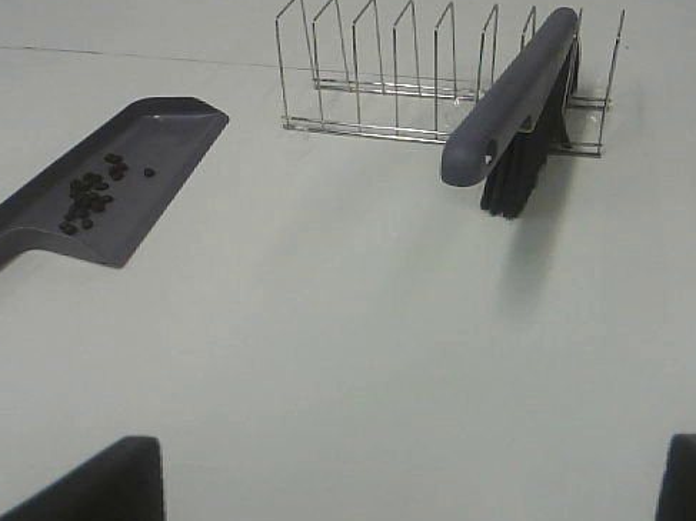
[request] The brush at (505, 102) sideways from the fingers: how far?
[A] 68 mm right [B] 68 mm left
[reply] A
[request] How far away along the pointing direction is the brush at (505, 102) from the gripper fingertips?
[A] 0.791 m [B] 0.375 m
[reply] B
